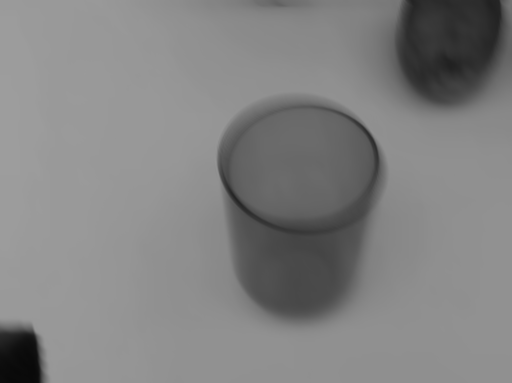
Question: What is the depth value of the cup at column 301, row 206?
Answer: In this image, the depth of the cup at column 301, row 206 is roughly 39.0 cm.

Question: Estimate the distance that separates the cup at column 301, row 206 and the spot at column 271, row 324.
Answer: The straight-line distance between the cup at column 301, row 206 and the spot at column 271, row 324 is 6.5 cm.

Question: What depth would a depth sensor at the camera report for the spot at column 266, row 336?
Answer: The estimated depth of the spot at column 266, row 336 from the camera is 40.3 cm.

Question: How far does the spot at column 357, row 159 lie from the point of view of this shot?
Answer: Seen from the camera, the spot at column 357, row 159 lies at a depth of 36.0 cm.

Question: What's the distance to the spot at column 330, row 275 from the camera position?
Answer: The spot at column 330, row 275 lies at roughly 37.0 cm from the camera.

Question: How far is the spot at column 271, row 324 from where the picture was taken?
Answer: The photo places the spot at column 271, row 324 at a depth of 40.6 cm.

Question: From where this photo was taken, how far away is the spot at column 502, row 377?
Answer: The distance from the camera to the spot at column 502, row 377 comes out to 38.8 cm.

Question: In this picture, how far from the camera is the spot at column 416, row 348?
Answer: The spot at column 416, row 348 has a depth from the camera of 39.8 cm.

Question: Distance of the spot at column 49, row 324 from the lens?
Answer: From where the picture was taken, the spot at column 49, row 324 is about 41.0 cm away.

